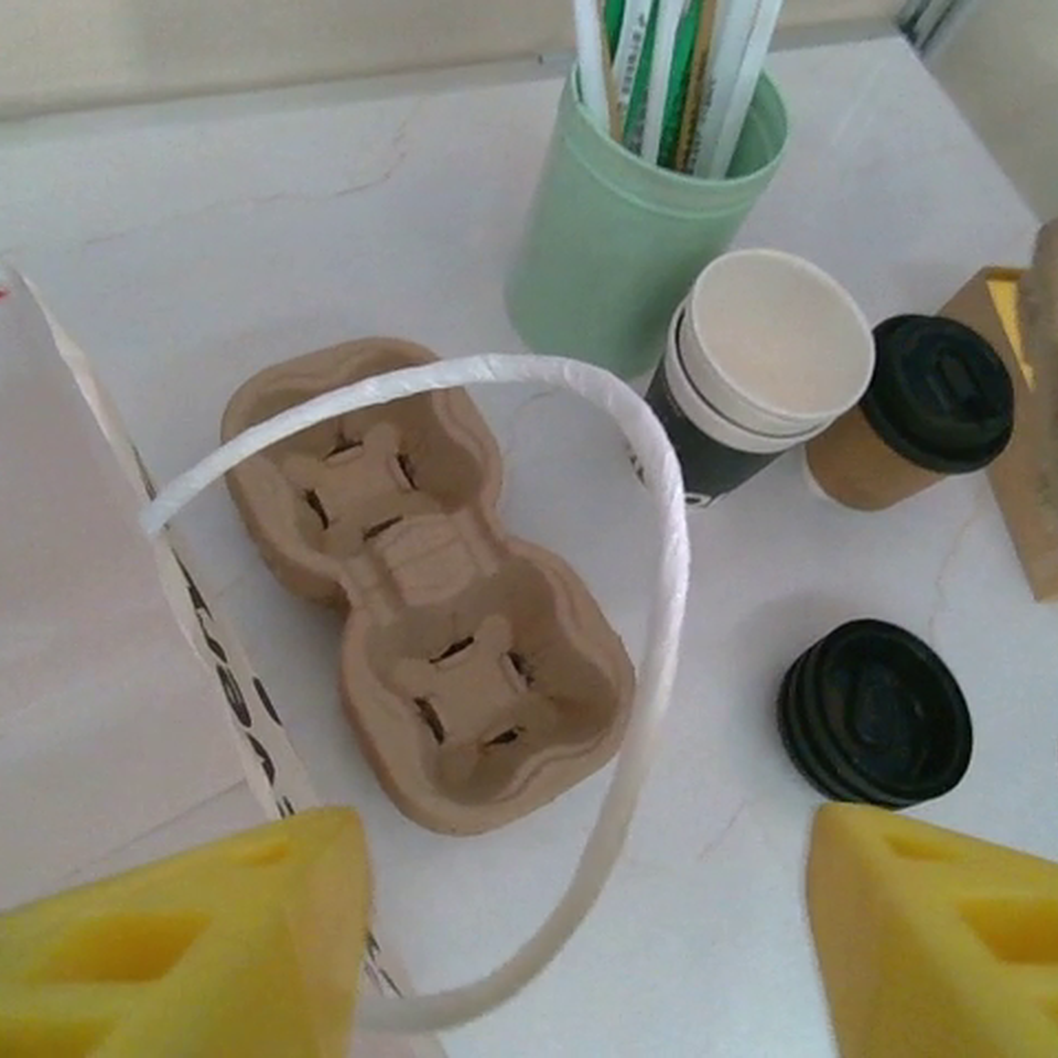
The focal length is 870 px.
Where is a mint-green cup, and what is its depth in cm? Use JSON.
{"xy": [622, 232], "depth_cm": 39.6}
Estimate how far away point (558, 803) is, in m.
0.403
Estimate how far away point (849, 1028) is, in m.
0.082
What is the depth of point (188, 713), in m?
0.378
